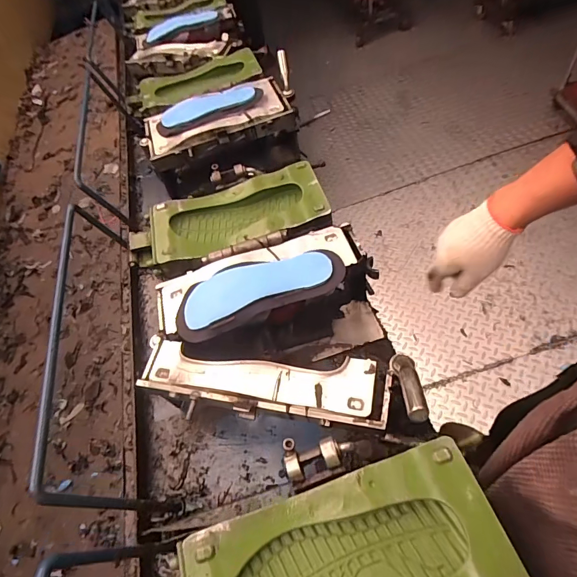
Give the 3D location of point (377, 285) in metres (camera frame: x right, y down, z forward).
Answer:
(0.374, -0.014, 1.611)

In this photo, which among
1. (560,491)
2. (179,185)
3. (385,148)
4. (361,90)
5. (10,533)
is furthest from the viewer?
(361,90)

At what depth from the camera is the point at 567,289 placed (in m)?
1.47

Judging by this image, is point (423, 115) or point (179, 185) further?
point (423, 115)

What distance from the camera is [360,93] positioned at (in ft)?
8.54

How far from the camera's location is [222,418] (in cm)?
69.3

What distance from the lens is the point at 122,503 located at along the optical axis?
0.53 meters

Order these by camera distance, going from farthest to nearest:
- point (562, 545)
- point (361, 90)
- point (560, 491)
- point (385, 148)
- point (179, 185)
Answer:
1. point (361, 90)
2. point (385, 148)
3. point (179, 185)
4. point (562, 545)
5. point (560, 491)

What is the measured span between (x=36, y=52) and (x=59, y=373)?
2.00 m

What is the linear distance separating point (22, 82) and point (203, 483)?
218.0cm

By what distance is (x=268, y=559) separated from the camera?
451mm

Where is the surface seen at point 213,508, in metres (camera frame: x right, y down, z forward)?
(-0.120, 0.349, 0.611)

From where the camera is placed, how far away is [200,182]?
1.14 metres

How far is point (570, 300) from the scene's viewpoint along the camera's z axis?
1.44 meters

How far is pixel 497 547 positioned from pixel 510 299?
1.28m

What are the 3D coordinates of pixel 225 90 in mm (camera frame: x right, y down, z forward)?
(-172, -537, 1046)

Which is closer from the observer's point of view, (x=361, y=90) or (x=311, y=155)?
(x=311, y=155)

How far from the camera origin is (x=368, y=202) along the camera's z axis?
189.8 centimetres

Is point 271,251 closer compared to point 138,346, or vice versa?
point 271,251

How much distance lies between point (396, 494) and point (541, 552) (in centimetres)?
26.9

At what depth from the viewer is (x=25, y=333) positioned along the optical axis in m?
1.05

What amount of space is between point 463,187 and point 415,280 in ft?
2.07

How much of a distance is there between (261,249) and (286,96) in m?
0.56
